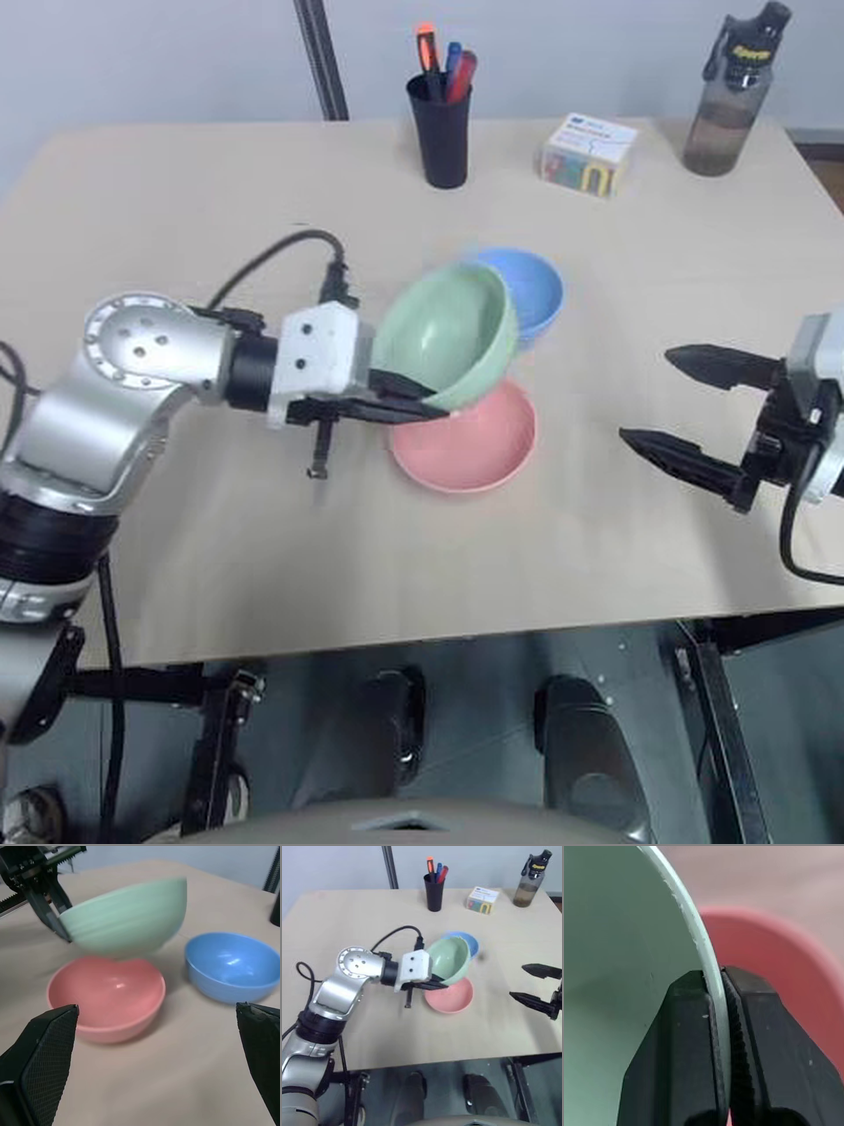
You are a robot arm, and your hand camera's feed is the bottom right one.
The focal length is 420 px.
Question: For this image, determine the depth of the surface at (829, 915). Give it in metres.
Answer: 0.237 metres.

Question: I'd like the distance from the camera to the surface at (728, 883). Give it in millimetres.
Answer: 267 millimetres.

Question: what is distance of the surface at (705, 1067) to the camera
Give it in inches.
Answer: 2.6 inches.

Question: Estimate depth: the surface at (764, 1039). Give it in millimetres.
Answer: 68 millimetres.

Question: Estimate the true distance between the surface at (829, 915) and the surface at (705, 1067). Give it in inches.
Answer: 7.6 inches.

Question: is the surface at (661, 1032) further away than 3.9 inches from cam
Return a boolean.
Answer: False

